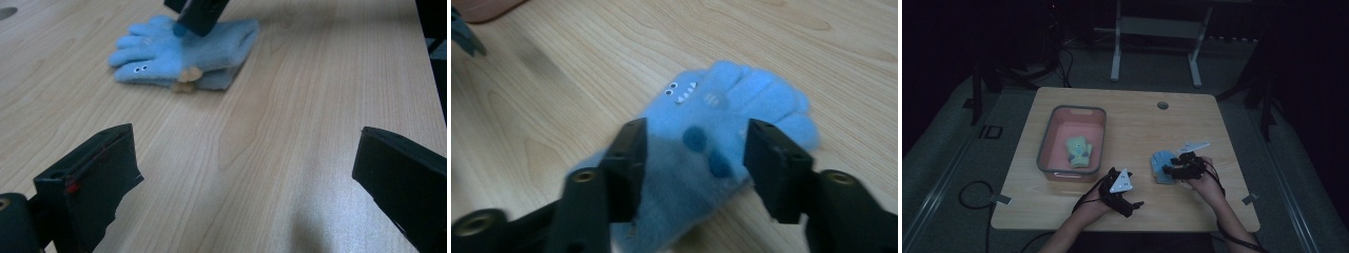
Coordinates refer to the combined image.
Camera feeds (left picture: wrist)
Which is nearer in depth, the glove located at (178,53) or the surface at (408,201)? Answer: surface at (408,201)
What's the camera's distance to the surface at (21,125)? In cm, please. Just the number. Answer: 17.7
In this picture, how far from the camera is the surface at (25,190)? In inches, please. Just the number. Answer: 5.5
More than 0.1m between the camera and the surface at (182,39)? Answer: yes
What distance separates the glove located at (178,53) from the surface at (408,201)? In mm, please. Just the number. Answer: 169
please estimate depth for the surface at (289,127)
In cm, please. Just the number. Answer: 15.7
